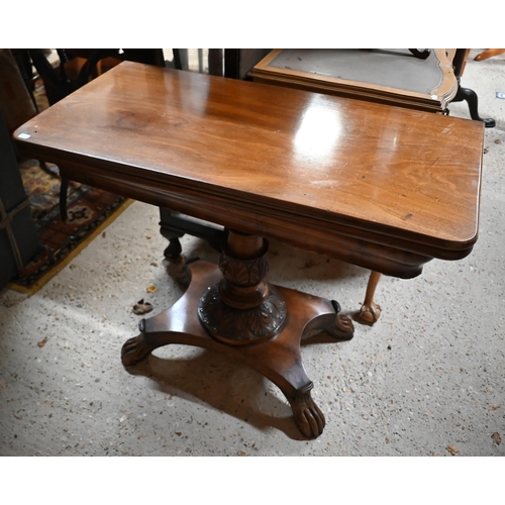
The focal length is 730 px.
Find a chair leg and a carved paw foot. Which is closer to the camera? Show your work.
Chair leg: pixel (369, 303), depth ~ 199.9 cm
Carved paw foot: pixel (307, 415), depth ~ 175.2 cm
Compare the depths: 175.2 < 199.9
Closer to the camera: carved paw foot
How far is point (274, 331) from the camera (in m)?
1.834
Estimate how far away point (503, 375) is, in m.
1.884
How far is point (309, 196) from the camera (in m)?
1.372
